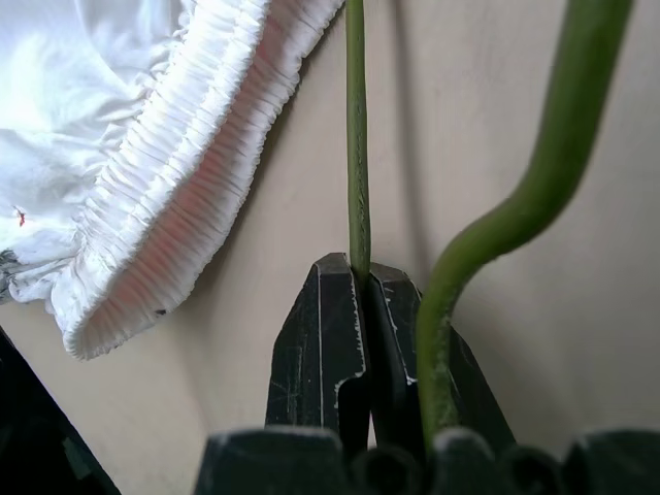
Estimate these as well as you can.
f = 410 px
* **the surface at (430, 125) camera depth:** 9.3 cm
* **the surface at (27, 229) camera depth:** 12.2 cm
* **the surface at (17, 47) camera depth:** 12.7 cm
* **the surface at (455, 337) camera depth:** 6.7 cm
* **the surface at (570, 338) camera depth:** 8.5 cm
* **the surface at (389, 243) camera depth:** 9.8 cm
